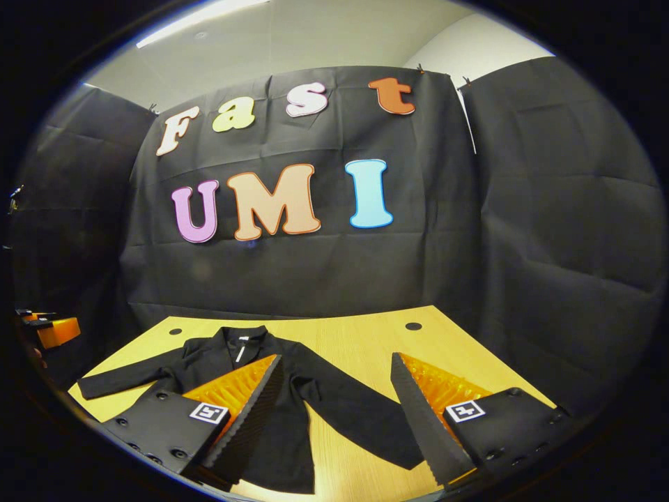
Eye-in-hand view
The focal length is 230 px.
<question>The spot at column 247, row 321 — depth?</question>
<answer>75.9 cm</answer>
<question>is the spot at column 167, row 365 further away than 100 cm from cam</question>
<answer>no</answer>
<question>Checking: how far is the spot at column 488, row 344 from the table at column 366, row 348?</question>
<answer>71.2 cm</answer>
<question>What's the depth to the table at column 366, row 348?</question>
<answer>54.8 cm</answer>
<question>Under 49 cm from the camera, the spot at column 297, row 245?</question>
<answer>no</answer>
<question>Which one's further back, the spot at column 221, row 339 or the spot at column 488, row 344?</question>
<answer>the spot at column 488, row 344</answer>
